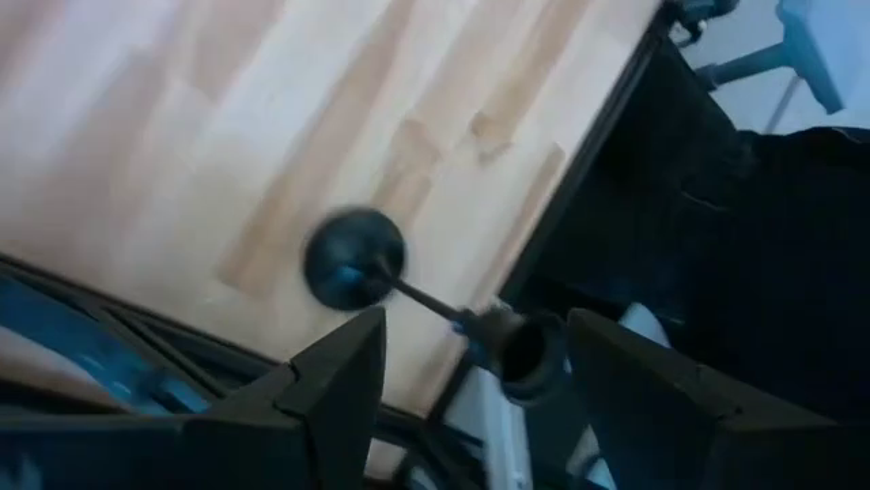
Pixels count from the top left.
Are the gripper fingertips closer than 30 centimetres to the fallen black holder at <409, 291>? yes
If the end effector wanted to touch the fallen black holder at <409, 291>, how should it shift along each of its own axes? 3.1 centimetres to the left, 7.4 centimetres down, 17.5 centimetres forward
